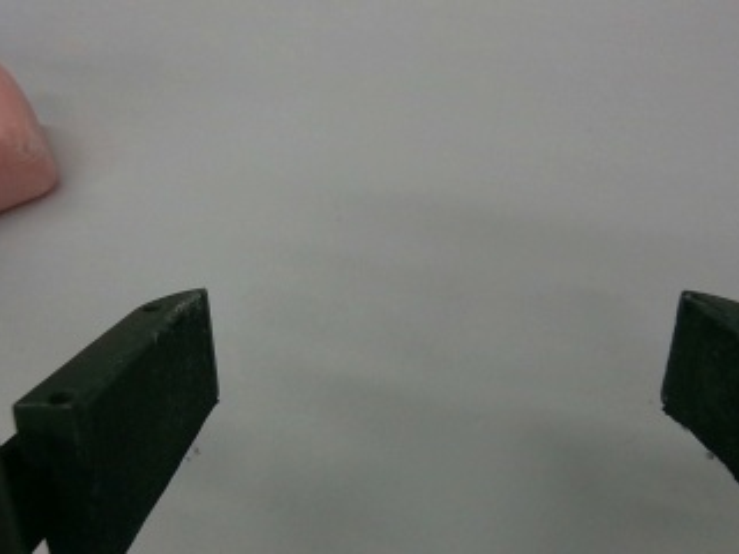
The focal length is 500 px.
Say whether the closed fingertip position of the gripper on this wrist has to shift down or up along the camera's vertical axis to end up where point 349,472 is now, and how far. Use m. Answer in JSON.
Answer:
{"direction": "down", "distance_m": 0.038}

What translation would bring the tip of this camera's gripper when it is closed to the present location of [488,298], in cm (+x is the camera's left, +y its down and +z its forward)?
(-1.9, 0.0, 2.8)

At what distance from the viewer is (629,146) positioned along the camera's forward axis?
0.573ft

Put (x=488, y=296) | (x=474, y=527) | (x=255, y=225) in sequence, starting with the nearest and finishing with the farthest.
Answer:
(x=474, y=527), (x=488, y=296), (x=255, y=225)

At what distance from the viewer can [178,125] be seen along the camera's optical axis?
19.4 cm

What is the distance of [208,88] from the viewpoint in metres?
0.207

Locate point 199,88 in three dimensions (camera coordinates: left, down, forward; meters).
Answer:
(0.069, -0.077, 0.207)

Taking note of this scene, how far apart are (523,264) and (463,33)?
0.431 ft

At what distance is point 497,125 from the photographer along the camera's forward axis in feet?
0.605

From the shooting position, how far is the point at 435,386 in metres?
0.126

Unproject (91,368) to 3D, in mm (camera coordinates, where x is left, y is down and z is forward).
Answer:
(35, 12, 66)

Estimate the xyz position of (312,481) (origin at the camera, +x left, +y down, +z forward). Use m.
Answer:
(0.013, 0.046, 0.114)

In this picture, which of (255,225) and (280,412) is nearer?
(280,412)

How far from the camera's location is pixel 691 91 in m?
0.192

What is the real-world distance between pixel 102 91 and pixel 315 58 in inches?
3.46

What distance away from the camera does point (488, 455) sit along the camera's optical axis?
0.377 feet

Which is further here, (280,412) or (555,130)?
(555,130)

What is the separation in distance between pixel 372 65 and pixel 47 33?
0.512 ft

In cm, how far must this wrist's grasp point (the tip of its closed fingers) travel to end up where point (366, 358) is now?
2.9

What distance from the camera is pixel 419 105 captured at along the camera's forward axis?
7.64 inches

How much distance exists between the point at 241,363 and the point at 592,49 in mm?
195

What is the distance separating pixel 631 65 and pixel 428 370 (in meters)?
0.165

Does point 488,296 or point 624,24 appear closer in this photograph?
point 488,296

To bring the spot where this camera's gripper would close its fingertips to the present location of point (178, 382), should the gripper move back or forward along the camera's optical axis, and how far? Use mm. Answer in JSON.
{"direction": "back", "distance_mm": 32}

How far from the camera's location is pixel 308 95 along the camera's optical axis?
201mm

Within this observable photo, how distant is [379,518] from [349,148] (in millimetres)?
122

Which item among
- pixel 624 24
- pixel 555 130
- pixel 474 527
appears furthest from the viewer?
pixel 624 24
